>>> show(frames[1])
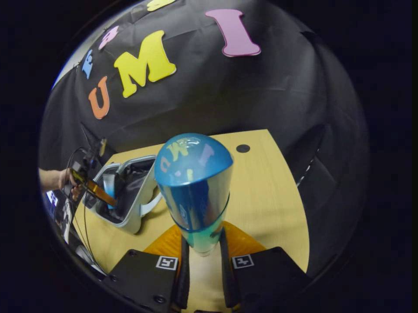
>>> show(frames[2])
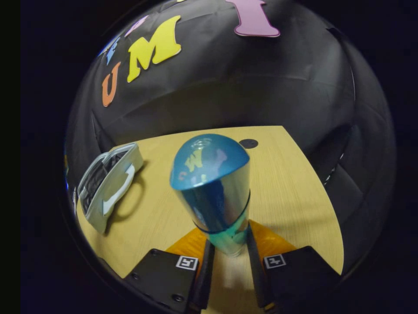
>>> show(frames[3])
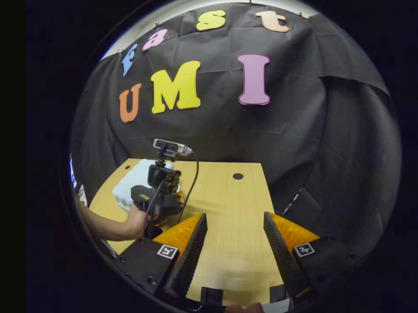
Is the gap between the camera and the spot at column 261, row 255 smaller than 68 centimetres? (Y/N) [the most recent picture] Y
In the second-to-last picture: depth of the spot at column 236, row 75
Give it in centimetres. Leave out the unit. 50.6
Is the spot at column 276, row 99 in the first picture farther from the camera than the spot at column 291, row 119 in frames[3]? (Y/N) N
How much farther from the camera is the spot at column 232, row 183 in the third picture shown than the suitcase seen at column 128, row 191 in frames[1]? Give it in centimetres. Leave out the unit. 23.0
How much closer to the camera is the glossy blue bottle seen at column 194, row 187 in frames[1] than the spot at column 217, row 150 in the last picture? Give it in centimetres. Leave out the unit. 86.8
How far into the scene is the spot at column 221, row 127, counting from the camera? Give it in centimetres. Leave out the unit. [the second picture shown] 66.2
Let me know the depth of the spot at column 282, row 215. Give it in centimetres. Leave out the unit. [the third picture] 108.5
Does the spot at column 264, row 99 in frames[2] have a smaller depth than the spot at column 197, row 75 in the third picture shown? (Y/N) Y
